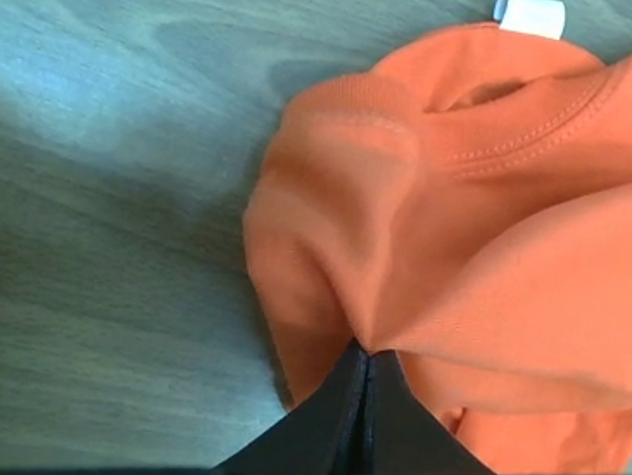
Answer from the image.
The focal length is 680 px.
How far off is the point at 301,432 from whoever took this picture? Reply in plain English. The point at 301,432 is at a depth of 9.2 cm.
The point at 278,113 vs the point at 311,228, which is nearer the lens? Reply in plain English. Comparing the point at 278,113 with the point at 311,228, the nearer to the camera is the point at 311,228.
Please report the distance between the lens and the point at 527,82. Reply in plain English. The camera sees the point at 527,82 at a depth of 23.6 cm.
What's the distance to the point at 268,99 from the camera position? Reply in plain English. The depth of the point at 268,99 is 22.3 cm.
